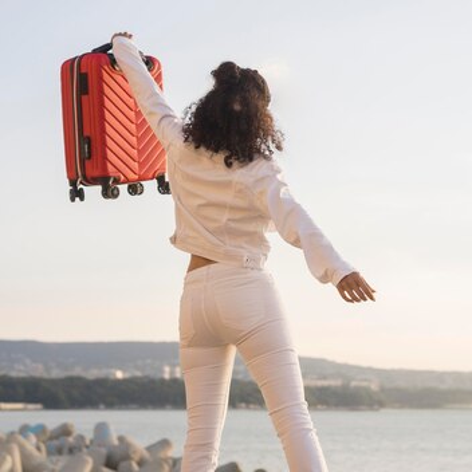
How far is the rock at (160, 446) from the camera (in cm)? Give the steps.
Edges: (145, 447), (173, 447)
Real size ≈ 33.5 cm
Size in pixels = 173 − 145 = 28 px
Focal length ≈ 1580 px
Distance = focal length × real size / size in pixels = 1580 × 33.5 / 28 = 1890.4 cm
